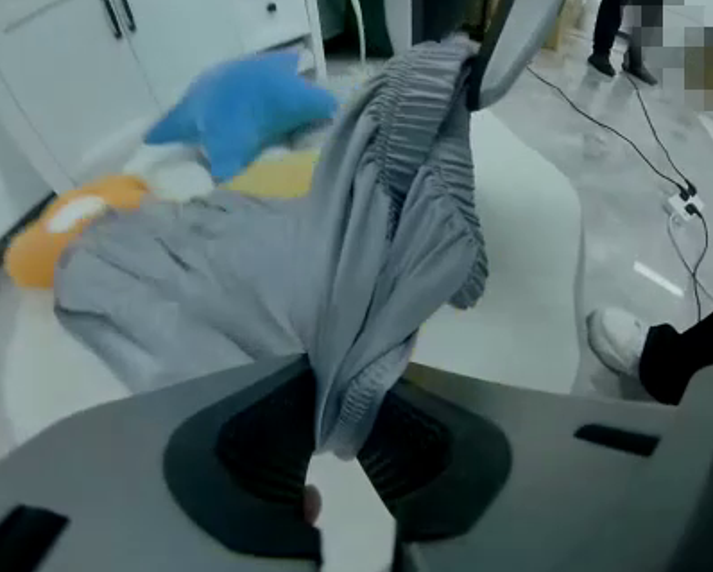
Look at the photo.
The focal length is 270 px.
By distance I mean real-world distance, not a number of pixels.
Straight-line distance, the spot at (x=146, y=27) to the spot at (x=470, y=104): 745 mm.
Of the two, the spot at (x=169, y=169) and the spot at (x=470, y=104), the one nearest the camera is the spot at (x=470, y=104).
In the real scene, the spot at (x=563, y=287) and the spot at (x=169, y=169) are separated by 662 mm, point to point.
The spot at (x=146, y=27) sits 321 mm from the camera.
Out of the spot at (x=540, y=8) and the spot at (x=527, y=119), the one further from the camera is the spot at (x=527, y=119).
